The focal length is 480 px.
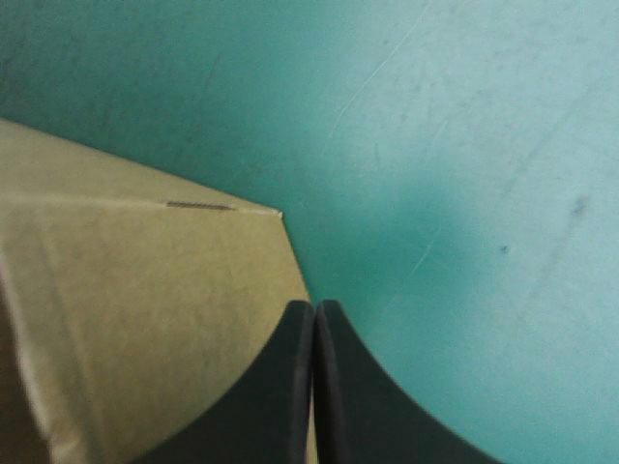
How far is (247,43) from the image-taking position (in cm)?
25.5

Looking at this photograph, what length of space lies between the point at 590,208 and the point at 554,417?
3.96 inches

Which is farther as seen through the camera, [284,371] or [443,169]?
[443,169]

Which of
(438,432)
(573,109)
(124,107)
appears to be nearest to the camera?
(438,432)

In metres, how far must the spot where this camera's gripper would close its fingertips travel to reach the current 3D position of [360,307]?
0.131

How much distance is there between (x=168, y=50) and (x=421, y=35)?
13.6 centimetres

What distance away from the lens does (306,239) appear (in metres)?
0.254

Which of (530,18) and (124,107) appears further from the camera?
(124,107)

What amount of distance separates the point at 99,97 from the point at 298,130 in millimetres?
120

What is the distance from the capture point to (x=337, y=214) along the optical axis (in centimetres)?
24.9

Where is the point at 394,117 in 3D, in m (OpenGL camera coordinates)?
(0.043, 0.046, -0.239)

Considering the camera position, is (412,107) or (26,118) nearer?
(412,107)

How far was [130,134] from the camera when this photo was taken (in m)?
0.274

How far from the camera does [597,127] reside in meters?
0.219

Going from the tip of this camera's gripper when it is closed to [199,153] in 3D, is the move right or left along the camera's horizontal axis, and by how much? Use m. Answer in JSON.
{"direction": "left", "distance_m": 0.062}

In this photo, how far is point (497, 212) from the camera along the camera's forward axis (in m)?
0.231

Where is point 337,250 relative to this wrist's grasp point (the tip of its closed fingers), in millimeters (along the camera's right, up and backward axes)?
(14, 10, -128)

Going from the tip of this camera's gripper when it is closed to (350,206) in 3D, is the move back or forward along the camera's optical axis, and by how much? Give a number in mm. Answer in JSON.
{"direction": "forward", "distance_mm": 125}

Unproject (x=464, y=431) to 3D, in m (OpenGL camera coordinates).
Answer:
(0.078, -0.111, -0.240)

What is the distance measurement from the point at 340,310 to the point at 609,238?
169mm

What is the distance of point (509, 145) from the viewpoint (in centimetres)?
22.8

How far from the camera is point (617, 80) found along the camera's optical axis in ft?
0.708

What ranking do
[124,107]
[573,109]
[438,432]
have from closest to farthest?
[438,432] < [573,109] < [124,107]

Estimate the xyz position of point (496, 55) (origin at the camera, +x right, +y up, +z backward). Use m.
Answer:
(0.089, 0.073, -0.227)

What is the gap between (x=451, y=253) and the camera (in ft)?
0.777

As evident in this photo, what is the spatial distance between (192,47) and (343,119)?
0.093 metres

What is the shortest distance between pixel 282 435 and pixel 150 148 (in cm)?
23.3
